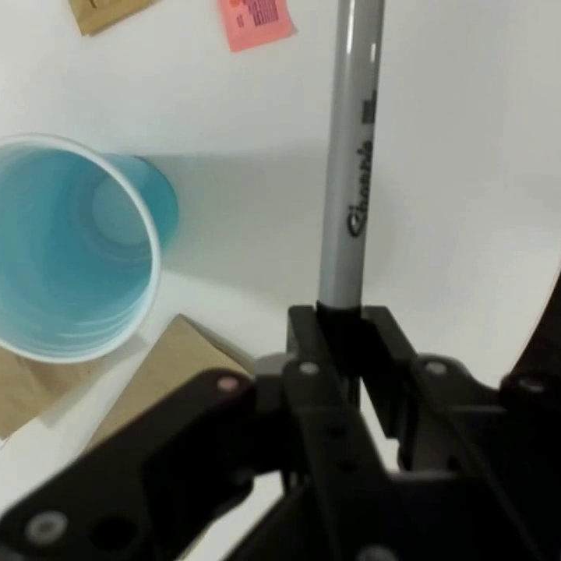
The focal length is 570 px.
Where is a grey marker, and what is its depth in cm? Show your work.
Position in the image: (348, 219)
Opposite edges: (329, 152), (372, 155)
Span in the image = sqrt((372 - 329)^2 + (155 - 152)^2) = 43 px
Physical span ≈ 1.1 cm
Depth = focal length * physical span / span in the image = 570 * 1.1 / 43 = 14.6 cm
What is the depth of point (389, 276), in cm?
34.0
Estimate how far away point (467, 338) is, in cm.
34.7
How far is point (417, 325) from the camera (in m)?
0.348
